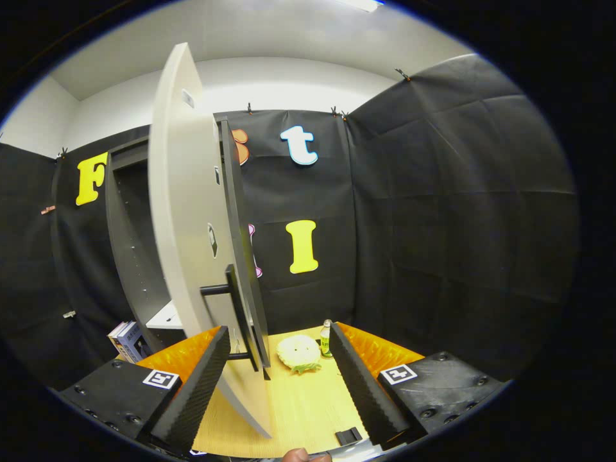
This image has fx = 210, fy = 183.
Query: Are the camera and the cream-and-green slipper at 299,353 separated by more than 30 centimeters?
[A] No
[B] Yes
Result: [B] Yes
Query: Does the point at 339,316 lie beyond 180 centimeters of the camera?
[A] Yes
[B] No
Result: [B] No
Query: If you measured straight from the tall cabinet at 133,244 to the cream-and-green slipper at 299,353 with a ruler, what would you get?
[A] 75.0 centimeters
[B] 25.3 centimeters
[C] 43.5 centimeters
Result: [A] 75.0 centimeters
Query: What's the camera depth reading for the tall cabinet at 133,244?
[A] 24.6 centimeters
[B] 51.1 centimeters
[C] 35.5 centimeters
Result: [B] 51.1 centimeters
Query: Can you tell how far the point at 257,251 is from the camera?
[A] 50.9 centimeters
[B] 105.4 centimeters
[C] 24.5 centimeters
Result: [B] 105.4 centimeters
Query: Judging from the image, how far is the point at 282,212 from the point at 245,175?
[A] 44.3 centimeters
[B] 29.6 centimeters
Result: [B] 29.6 centimeters
